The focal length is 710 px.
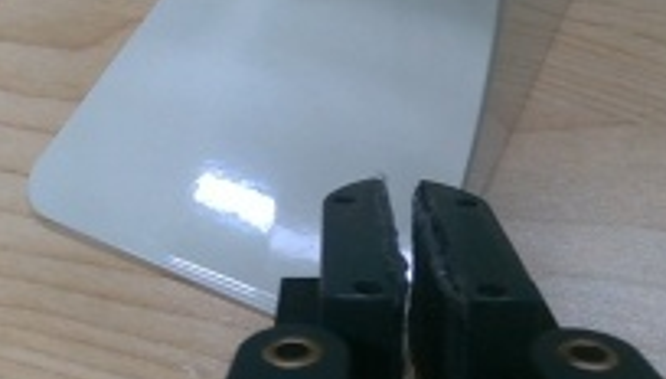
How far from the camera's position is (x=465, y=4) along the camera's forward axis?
15.5 centimetres

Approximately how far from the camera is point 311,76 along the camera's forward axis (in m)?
0.151

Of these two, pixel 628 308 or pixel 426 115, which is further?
pixel 426 115

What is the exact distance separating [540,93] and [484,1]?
0.089 feet

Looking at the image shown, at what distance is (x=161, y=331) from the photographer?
4.95 inches

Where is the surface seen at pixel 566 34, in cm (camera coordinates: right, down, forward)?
(4.9, -3.2, 14.8)

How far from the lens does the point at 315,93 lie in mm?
148

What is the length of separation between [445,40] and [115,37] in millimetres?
76

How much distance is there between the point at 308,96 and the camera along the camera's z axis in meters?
0.148

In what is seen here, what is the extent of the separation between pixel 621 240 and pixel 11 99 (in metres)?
0.132

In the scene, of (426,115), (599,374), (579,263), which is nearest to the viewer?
(599,374)

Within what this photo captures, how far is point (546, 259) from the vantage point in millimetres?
123

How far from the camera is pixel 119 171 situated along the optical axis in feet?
0.476

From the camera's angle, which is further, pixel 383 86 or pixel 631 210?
pixel 383 86

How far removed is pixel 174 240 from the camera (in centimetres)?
13.5

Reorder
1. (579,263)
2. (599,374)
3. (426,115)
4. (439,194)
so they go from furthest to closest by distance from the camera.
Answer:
1. (426,115)
2. (579,263)
3. (439,194)
4. (599,374)

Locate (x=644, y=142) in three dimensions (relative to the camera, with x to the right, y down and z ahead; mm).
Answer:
(58, -9, 132)

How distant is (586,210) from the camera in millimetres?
126

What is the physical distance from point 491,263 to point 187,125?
0.086 m

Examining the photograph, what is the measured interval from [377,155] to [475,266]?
2.37 inches

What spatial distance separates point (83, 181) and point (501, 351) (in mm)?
100

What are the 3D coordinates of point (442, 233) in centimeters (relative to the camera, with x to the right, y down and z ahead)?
(1.4, 0.6, 9.0)

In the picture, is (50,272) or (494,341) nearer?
(494,341)
